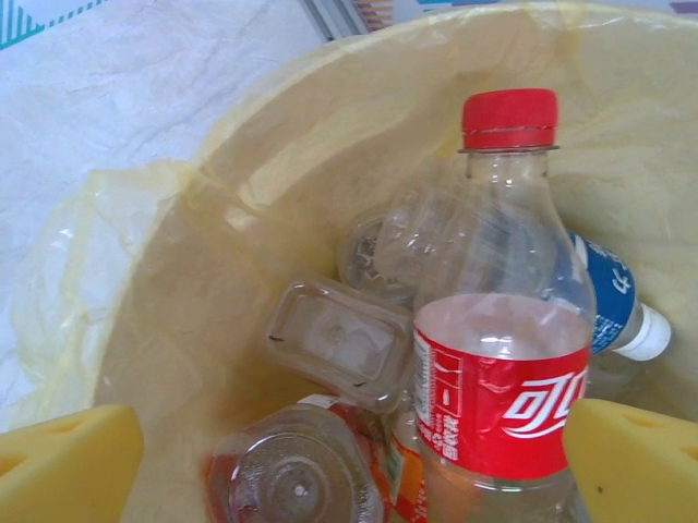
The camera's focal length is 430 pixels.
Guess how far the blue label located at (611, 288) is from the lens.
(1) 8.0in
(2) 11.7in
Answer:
(1) 8.0in
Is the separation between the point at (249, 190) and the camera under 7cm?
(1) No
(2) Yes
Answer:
(1) No
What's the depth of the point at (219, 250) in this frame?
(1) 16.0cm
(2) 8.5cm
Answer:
(1) 16.0cm
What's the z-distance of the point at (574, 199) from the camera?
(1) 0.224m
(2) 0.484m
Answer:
(1) 0.224m
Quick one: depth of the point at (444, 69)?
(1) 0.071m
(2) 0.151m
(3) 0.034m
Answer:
(2) 0.151m
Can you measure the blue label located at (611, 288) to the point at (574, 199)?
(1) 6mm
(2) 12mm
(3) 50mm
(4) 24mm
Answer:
(3) 50mm
